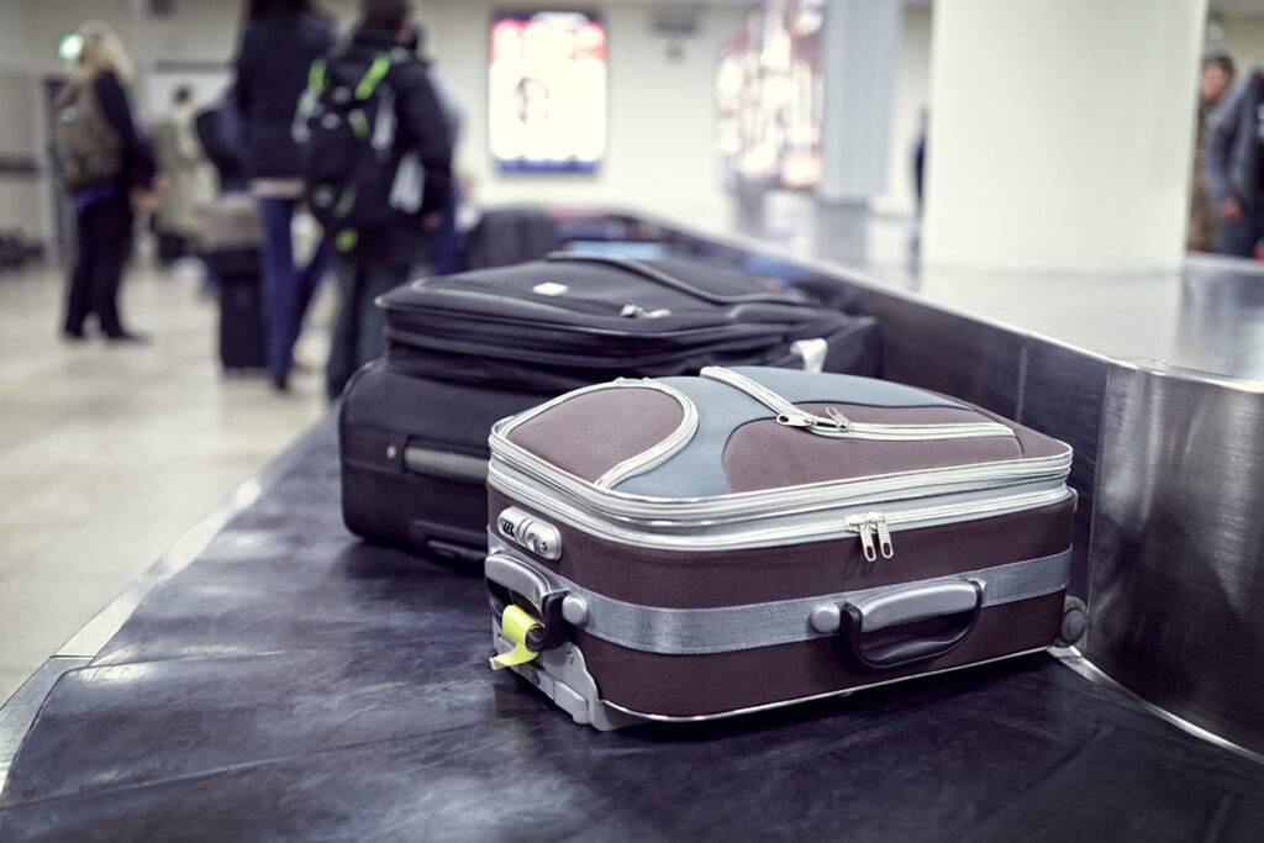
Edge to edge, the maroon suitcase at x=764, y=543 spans 0.3 m.
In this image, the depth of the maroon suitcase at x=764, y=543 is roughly 1.7 m.
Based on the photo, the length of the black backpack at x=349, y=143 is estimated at 0.5 m.
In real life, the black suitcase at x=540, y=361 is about 0.7 m long.
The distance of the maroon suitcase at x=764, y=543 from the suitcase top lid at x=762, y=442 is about 0.1 m.
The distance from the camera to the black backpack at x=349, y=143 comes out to 4.5 m.
